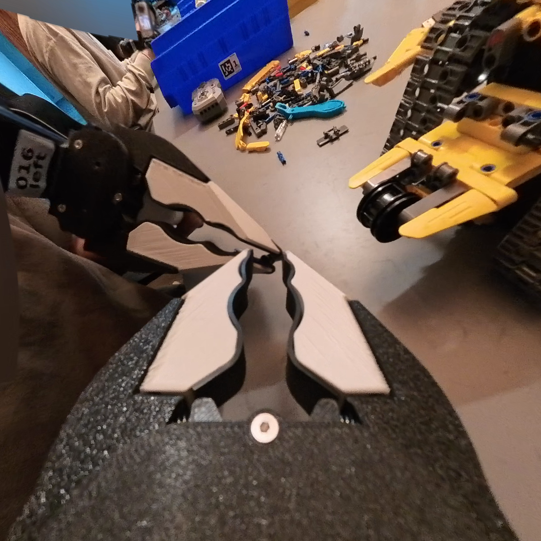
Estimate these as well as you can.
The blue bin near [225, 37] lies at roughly 45.7 centimeters from the camera.
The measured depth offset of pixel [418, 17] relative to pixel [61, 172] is 20.4 centimeters.
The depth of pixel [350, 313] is 8.8 centimeters.
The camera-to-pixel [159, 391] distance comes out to 6.2 centimeters.
